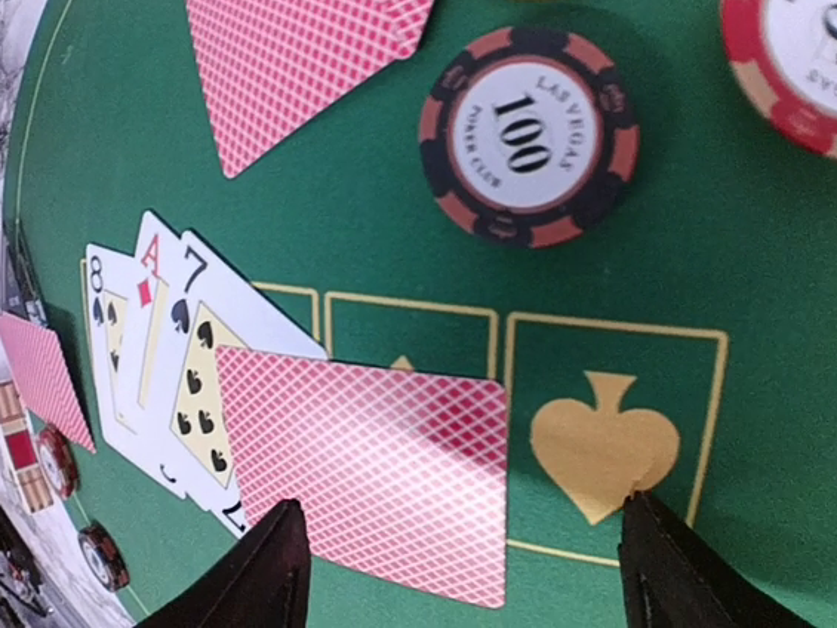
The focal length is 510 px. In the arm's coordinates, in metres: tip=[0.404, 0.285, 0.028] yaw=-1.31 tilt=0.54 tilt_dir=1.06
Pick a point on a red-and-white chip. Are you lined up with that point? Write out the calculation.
Red-and-white chip: pixel (834, 27)
Going straight down, the gripper lands at: (491, 495)
Error right in the picture: about 0.064 m
Error up in the picture: about 0.091 m
Picture right, in the arm's axes = (cos(yaw), sin(yaw)) = (cos(-1.31), sin(-1.31)) = (0.258, -0.966)
Picture up, in the arm's axes = (-sin(yaw), cos(yaw)) = (0.966, 0.258)
Move = error right * picture right + error up * picture up = 0.064 * (0.258, -0.966) + 0.091 * (0.966, 0.258) = (0.104, -0.038) m
Target = tip + move = (0.404, 0.285) + (0.104, -0.038) = (0.508, 0.247) m
Length of the move = sqrt(0.104^2 + (-0.038)^2) = 0.111 m
Lined up (within 0.02 m)? 0.111 >= 0.02, so no
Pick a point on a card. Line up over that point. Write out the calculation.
Card: pixel (215, 308)
Going straight down, the gripper lands at: (491, 495)
Error right in the picture: about -0.084 m
Error up in the picture: about 0.038 m
Picture right, in the arm's axes = (cos(yaw), sin(yaw)) = (cos(-1.31), sin(-1.31)) = (0.258, -0.966)
Picture up, in the arm's axes = (-sin(yaw), cos(yaw)) = (0.966, 0.258)
Move = error right * picture right + error up * picture up = -0.084 * (0.258, -0.966) + 0.038 * (0.966, 0.258) = (0.015, 0.091) m
Target = tip + move = (0.404, 0.285) + (0.015, 0.091) = (0.419, 0.376) m
Length of the move = sqrt(0.015^2 + 0.091^2) = 0.092 m
Lined up before the move (within 0.02 m)? 0.092 >= 0.02, so no
